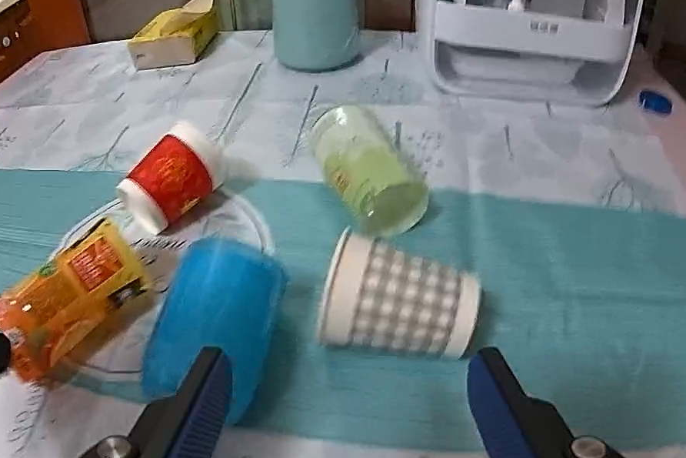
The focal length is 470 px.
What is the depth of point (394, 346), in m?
0.264
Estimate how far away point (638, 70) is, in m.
0.599
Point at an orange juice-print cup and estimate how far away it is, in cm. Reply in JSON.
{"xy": [71, 299], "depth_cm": 26.5}
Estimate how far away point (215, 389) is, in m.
0.107
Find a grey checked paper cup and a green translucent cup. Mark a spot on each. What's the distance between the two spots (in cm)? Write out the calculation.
Grey checked paper cup: pixel (398, 295), depth ≈ 25.5 cm
Green translucent cup: pixel (371, 172), depth ≈ 33.6 cm
Difference across the image ≈ 7.8 cm
Depth difference = 33.6 - 25.5 = 8.1 cm
Straight-line distance = √(difference across the image² + depth difference²) = √(7.8² + 8.1²) = 11.2 cm
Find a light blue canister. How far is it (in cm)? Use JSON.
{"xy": [314, 15], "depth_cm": 51.7}
